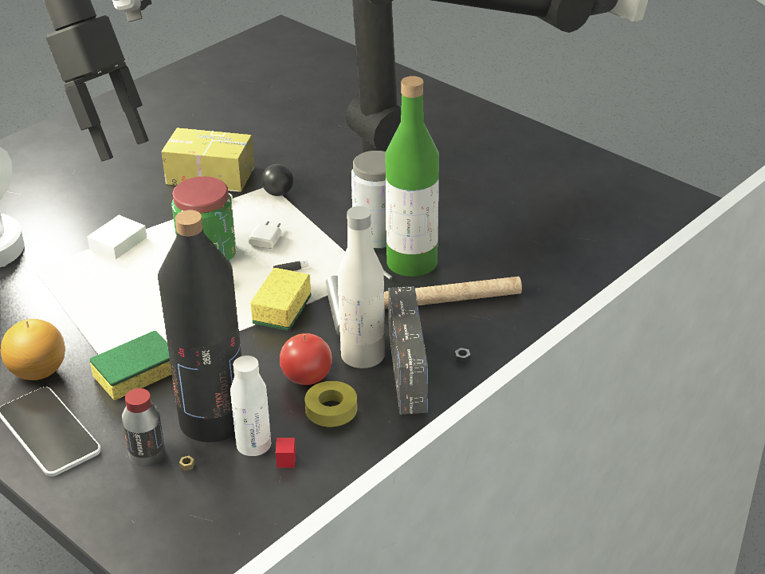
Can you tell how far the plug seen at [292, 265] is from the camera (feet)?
6.2 feet.
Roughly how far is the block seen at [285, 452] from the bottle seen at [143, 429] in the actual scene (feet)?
Just about 0.6 feet.
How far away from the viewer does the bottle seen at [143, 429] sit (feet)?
It's 5.1 feet away.
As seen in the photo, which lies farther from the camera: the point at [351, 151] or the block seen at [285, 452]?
The point at [351, 151], it's more distant.
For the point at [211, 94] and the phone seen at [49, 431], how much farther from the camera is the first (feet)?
2.4 feet.
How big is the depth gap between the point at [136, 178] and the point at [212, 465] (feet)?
Roughly 1.8 feet.
